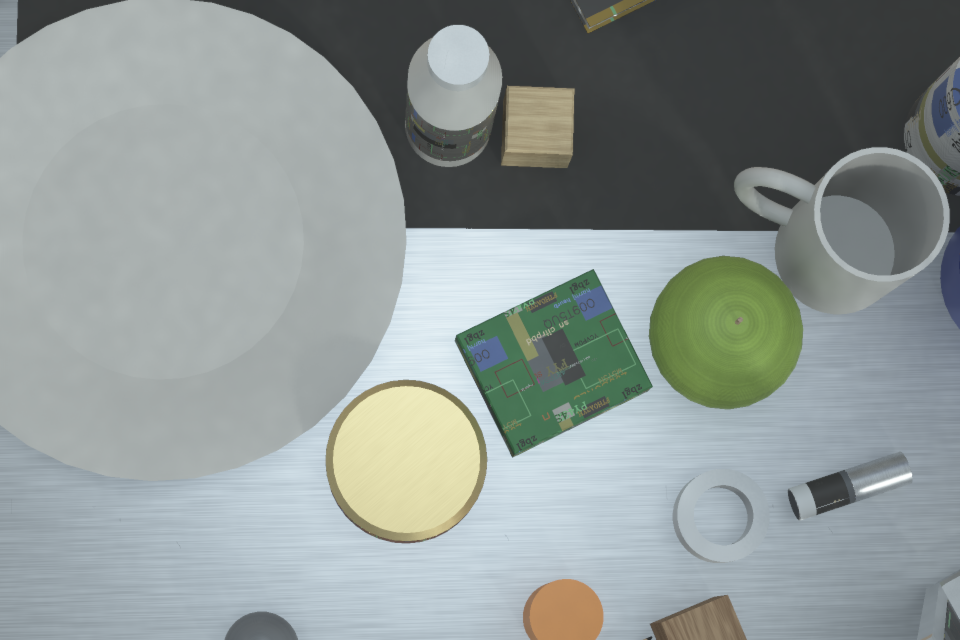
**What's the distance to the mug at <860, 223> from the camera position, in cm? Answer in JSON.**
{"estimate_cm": 122.7}

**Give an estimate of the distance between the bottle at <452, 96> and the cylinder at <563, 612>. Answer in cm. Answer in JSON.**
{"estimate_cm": 26.9}

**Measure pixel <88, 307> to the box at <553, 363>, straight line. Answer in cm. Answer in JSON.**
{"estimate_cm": 25.2}

